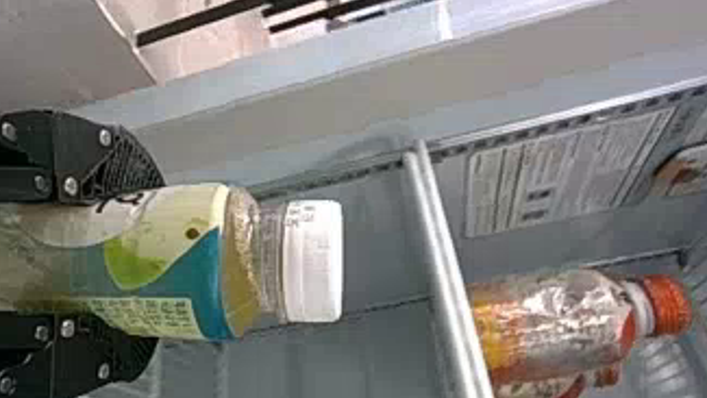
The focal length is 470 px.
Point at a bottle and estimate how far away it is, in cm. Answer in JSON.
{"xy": [181, 262], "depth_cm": 13.9}
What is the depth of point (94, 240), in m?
0.145
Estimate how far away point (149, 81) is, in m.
1.156
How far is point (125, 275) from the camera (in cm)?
14.4
